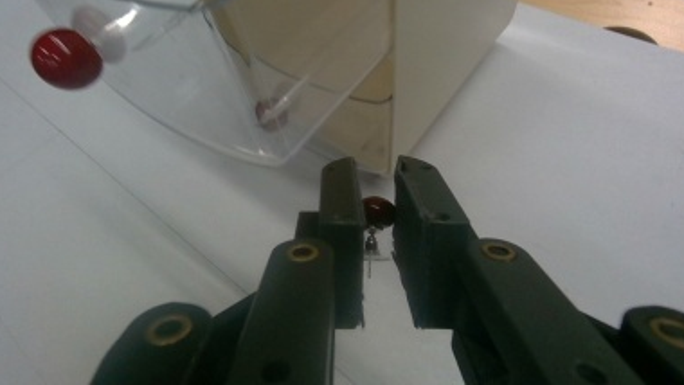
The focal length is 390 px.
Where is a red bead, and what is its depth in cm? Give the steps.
Pixel: (65, 56)
Edge pixels: (44, 80), (85, 39)
Size in the image = √((85 − 44)² + (80 − 39)²) = 58 px
Physical size ≈ 1.6 cm
Depth = focal length × physical size ÷ size in the image = 390 × 1.6 ÷ 58 = 10.8 cm
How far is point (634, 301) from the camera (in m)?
0.188
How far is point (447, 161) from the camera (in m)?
0.241
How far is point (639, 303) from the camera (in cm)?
18.7
